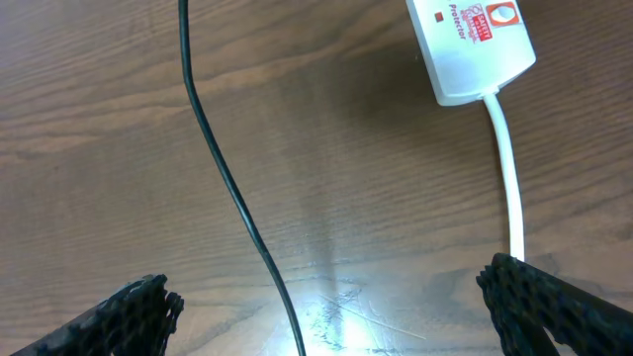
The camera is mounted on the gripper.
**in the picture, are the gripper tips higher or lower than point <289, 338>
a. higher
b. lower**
a

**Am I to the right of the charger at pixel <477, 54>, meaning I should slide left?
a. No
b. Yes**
a

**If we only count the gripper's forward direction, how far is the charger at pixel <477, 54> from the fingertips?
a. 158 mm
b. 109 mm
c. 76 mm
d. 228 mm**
a

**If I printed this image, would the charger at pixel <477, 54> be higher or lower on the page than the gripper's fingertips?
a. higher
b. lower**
a

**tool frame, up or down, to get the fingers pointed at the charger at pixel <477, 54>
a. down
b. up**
b

